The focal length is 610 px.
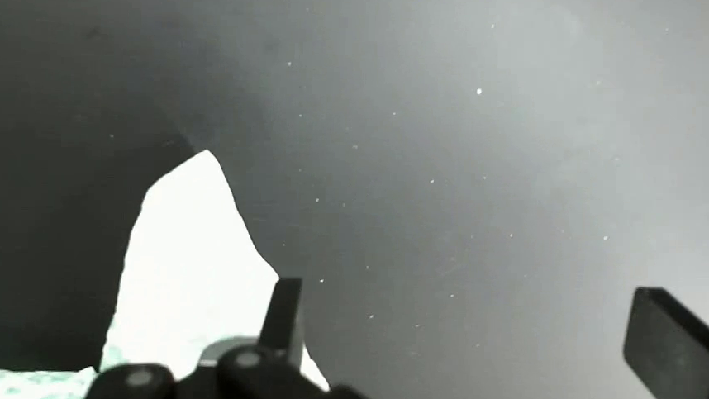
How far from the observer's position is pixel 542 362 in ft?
1.44

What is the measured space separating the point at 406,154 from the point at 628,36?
0.474 ft

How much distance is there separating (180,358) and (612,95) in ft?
0.96

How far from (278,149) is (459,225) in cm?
12.4

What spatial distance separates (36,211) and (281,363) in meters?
0.28

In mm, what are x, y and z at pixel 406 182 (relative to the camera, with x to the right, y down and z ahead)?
(31, -10, 368)

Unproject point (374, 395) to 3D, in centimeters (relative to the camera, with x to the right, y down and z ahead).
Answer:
(1.4, 14.0, 42.4)

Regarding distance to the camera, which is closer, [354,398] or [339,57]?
[354,398]

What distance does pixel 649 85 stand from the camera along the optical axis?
37.1 cm

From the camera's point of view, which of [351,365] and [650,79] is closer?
[650,79]

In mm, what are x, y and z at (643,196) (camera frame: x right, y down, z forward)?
(190, -2, 399)

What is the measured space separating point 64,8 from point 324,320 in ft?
0.76

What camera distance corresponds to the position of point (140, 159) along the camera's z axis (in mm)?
338

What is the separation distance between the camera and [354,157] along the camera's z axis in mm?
357

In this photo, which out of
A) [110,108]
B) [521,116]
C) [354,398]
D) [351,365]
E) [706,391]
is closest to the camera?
[354,398]

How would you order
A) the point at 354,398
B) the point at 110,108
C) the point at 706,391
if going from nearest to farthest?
the point at 354,398, the point at 706,391, the point at 110,108

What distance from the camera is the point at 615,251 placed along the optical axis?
1.353 ft

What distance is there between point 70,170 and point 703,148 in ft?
1.26

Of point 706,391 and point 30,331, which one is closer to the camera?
point 706,391

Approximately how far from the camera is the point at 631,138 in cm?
38.2

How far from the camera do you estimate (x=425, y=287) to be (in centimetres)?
39.7

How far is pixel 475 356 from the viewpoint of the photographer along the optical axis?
0.43m

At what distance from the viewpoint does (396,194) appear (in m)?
0.37
